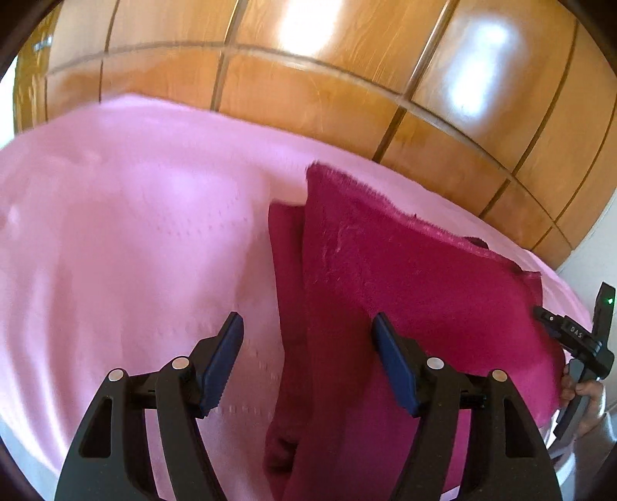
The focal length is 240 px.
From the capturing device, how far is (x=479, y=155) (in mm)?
442

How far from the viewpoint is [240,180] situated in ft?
0.811

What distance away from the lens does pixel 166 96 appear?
15.19 inches

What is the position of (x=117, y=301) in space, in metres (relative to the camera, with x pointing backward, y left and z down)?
(-0.116, 0.123, 0.027)

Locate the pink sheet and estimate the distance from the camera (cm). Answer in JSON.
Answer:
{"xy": [135, 231], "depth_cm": 15.4}

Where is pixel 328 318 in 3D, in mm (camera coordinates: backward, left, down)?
(-128, -11, 33)

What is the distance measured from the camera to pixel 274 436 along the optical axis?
9.6 cm

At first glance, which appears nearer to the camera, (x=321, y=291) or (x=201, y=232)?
(x=321, y=291)

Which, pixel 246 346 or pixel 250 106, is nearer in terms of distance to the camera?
pixel 246 346

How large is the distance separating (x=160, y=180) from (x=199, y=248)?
4.25 inches

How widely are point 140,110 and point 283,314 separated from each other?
1.652ft

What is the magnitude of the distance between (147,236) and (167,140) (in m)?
0.198

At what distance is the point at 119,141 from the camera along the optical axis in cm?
22.8

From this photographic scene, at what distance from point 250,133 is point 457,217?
1.495ft

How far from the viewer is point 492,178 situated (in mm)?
477

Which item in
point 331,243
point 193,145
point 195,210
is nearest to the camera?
point 331,243

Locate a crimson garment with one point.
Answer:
(405, 289)

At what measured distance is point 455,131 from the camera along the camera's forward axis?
1.362 ft

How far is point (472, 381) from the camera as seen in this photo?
2.68 inches
